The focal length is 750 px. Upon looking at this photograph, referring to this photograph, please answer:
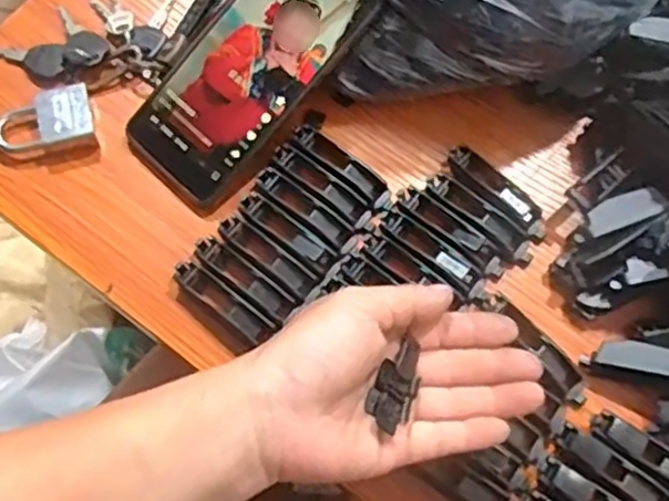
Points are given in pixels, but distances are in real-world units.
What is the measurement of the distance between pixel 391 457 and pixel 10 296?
734 millimetres

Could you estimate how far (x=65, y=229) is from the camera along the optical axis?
0.457m

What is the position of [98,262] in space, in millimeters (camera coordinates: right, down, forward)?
(-141, 7, 447)

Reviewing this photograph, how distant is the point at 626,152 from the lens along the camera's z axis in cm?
45.2

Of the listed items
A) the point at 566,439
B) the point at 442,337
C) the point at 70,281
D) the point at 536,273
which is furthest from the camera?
the point at 70,281

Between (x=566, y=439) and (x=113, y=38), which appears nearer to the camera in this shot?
(x=566, y=439)

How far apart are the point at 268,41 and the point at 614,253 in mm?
237

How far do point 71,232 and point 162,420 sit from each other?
0.188 m

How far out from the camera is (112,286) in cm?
44.2

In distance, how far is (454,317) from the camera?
37.2 cm

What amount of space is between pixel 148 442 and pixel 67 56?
280 millimetres

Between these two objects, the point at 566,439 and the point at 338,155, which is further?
the point at 338,155

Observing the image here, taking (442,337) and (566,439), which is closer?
(442,337)

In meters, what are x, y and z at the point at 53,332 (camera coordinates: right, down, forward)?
(-0.321, 0.092, 0.864)

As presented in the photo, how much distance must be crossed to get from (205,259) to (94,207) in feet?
0.278

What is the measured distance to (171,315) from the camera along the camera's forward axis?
0.440 m

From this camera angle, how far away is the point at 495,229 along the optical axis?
45.2cm

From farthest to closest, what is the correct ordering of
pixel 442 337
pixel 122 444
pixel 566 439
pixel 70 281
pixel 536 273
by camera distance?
pixel 70 281, pixel 536 273, pixel 566 439, pixel 442 337, pixel 122 444

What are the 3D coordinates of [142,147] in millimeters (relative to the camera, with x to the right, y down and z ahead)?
(-121, -65, 467)

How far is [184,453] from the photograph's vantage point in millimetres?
306

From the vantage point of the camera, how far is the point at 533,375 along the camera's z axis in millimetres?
368

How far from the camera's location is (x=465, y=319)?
372 millimetres

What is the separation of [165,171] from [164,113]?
37 mm
